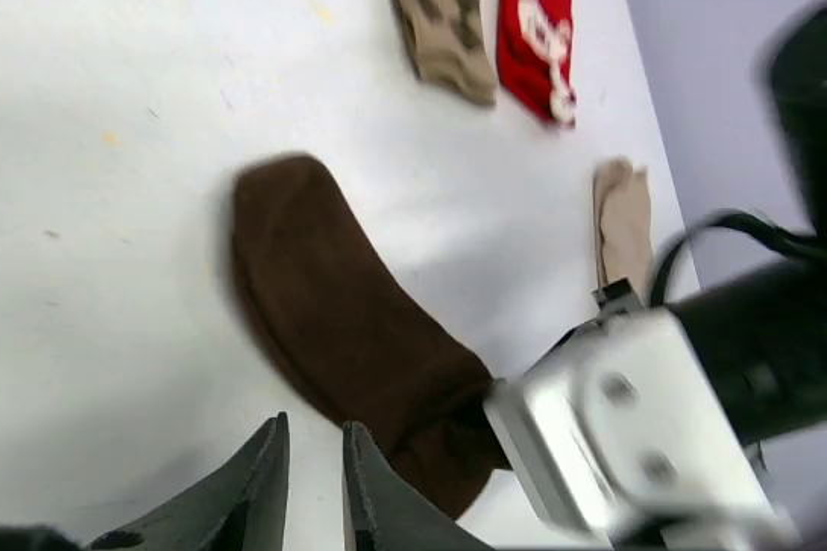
### With the camera turned upside down around its lens axis, which side of the brown sock seen at 346,336 would the red sock seen at 534,32 be on, left or right?
Left

### Measuring in pixels up from the bottom edge of the photo, is the brown sock seen at 346,336 at a lesser height than the red sock seen at 534,32?
Yes

### Taking error as where the robot ended minus where it should be, in image x increasing rightward: if it should be at the brown sock seen at 346,336 but ended at the red sock seen at 534,32, is the error negative or positive?
Positive

